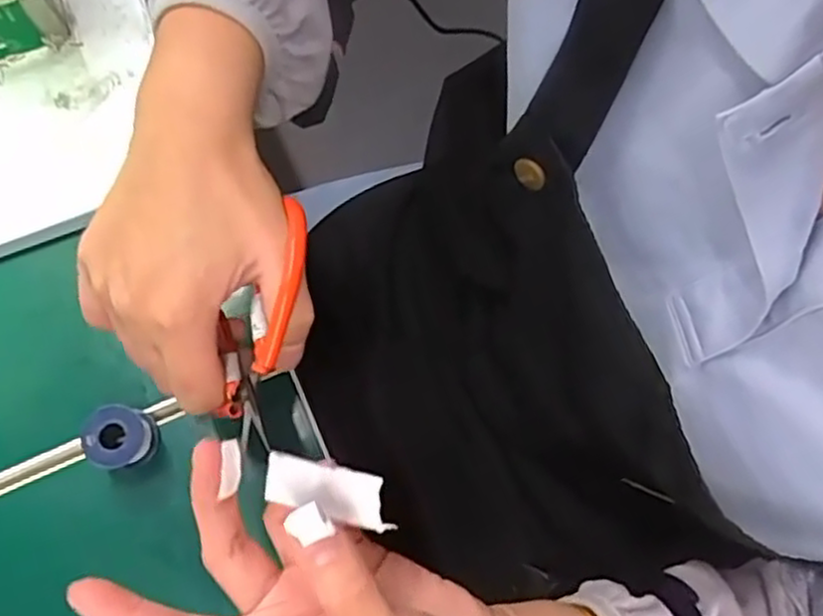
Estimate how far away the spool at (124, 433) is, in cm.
35.4
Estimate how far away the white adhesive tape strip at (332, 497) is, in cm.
25.9
